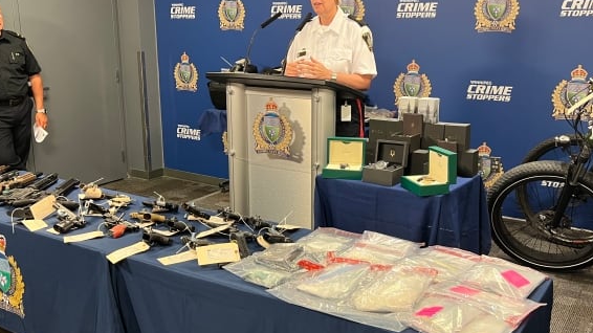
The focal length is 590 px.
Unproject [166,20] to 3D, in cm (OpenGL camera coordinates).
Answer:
(-129, 144, -572)

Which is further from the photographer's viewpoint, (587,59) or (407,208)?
(587,59)

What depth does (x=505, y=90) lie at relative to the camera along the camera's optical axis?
4.25 metres

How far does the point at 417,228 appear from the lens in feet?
8.84

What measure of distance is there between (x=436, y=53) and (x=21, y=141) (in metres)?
3.35

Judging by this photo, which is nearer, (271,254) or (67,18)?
(271,254)

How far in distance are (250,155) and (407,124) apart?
0.91 meters

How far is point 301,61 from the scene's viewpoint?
3.33 metres

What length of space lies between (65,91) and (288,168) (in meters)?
3.01

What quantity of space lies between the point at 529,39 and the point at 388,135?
5.82 feet

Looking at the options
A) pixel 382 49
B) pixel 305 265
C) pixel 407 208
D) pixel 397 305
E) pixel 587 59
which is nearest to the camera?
pixel 397 305

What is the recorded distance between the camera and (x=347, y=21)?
3582 millimetres

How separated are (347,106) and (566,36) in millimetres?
1855

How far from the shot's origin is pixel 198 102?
5.70m

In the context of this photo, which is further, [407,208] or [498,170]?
[498,170]

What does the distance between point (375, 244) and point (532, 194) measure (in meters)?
2.65

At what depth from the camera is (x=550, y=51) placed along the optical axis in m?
4.06

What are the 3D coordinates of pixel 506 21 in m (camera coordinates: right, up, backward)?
(1.48, 1.03, -4.14)

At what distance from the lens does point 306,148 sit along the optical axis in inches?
122

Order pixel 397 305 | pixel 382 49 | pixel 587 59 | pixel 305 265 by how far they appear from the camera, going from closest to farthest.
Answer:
1. pixel 397 305
2. pixel 305 265
3. pixel 587 59
4. pixel 382 49

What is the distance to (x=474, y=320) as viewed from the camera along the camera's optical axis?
5.23 feet

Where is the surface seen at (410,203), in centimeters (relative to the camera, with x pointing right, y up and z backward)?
(51, -17, -268)

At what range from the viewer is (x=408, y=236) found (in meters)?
2.73
